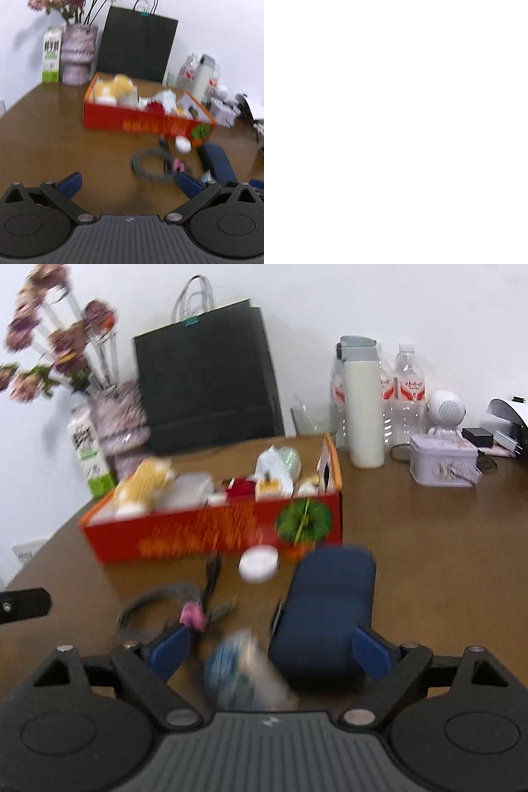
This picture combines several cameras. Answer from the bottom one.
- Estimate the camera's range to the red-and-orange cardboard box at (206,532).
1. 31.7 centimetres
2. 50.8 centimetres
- 1
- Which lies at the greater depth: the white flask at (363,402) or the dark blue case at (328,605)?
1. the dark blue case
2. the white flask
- 2
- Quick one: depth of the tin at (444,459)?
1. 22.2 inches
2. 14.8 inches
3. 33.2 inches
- 2
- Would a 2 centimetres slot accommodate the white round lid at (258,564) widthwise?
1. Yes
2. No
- 2
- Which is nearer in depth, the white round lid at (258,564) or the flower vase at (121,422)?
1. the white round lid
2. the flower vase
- 1
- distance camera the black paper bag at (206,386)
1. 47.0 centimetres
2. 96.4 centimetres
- 1
